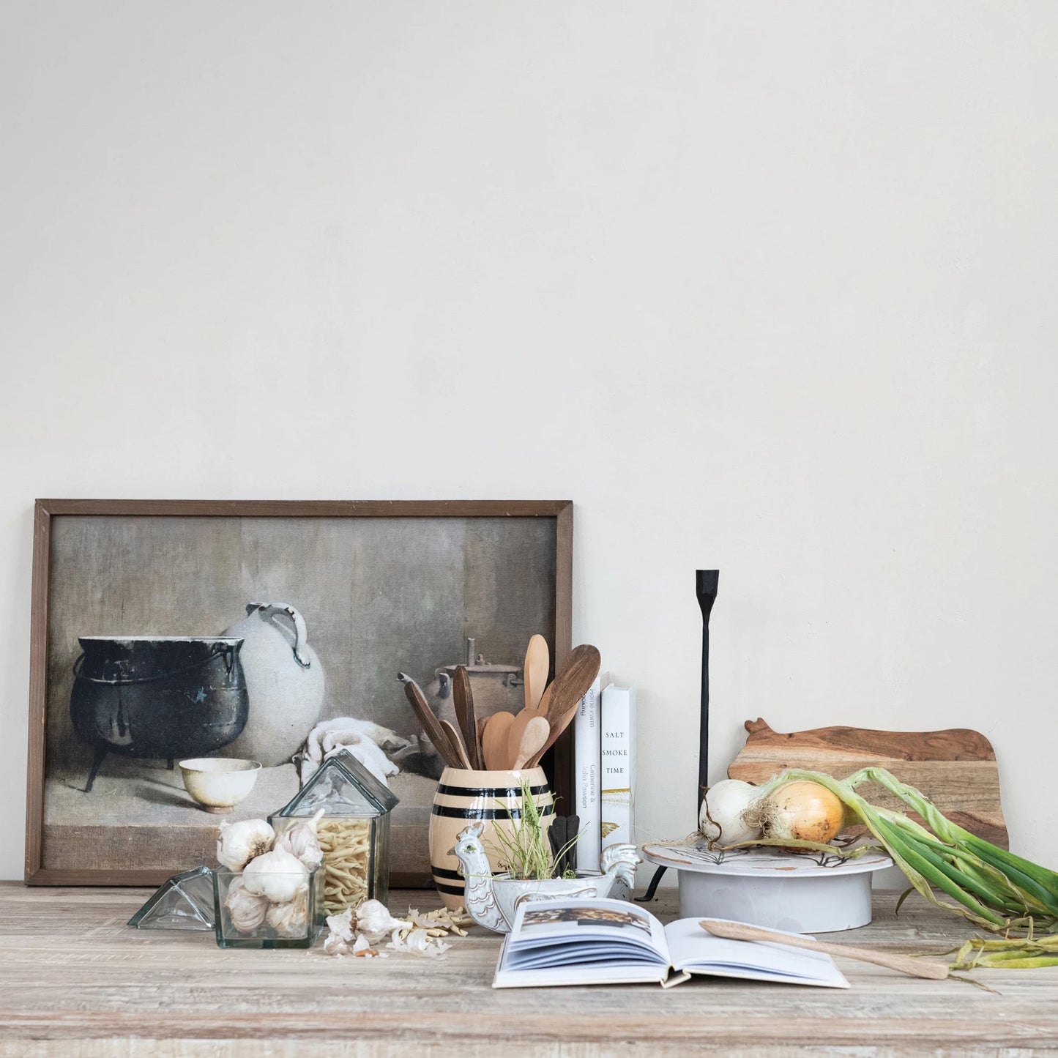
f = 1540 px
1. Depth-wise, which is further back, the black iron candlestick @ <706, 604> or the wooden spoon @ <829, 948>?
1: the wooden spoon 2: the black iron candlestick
2
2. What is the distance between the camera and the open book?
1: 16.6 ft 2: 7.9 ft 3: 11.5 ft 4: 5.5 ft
4
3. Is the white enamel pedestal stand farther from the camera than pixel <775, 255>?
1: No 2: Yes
1
